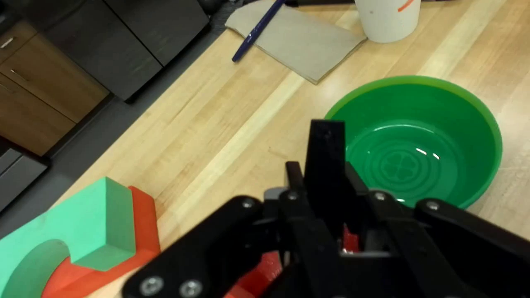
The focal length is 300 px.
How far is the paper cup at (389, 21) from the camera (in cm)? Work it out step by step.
Real size ≈ 6.0 cm
Edge pixels: (361, 21), (417, 21)
Apparent size = 417 − 361 = 56 px
Distance = focal length × real size / apparent size = 300 × 6.0 / 56 = 32.1 cm
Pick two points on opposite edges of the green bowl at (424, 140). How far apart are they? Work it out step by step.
Real size ≈ 12.1 cm
Edge pixels: (339, 100), (494, 175)
Apparent size = √((494 − 339)² + (175 − 100)²) = 172 px
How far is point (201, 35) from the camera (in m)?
2.734
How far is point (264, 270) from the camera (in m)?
0.257
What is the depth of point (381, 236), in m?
0.104
